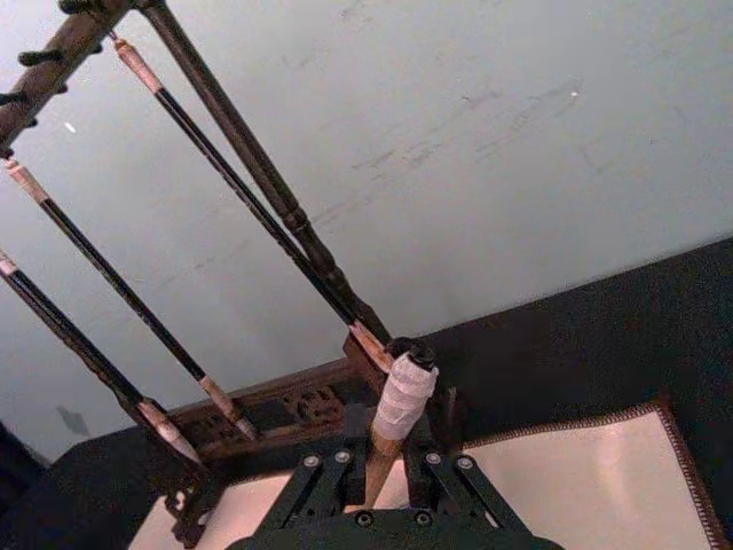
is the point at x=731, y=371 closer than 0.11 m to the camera No
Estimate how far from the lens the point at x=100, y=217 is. 0.503 m
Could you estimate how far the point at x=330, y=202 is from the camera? 0.419 m
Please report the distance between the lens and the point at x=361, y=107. 0.364 m
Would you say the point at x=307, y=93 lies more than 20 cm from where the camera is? Yes
